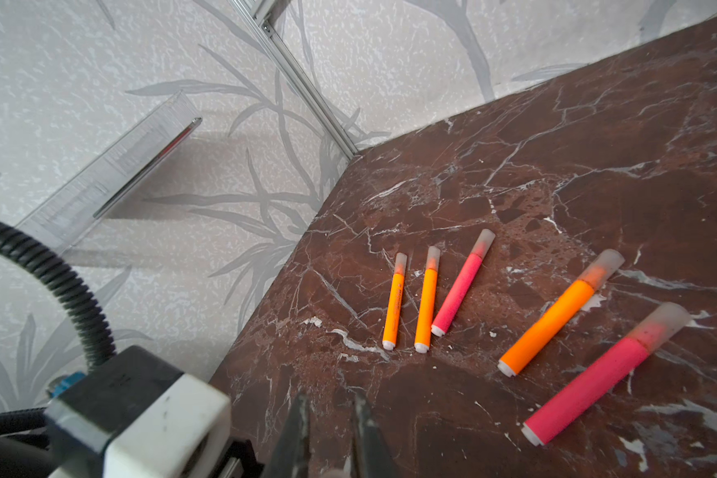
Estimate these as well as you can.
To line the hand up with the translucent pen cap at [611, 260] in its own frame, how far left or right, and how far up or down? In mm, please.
right: 242, down: 25
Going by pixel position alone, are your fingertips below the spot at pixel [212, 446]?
No.
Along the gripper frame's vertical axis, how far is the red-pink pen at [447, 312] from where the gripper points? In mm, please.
down: 107
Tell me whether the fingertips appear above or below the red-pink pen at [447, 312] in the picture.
Below.
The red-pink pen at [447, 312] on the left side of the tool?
No.
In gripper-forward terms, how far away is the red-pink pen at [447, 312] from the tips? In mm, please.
175
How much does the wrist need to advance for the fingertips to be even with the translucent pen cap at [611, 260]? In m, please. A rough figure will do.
0.14
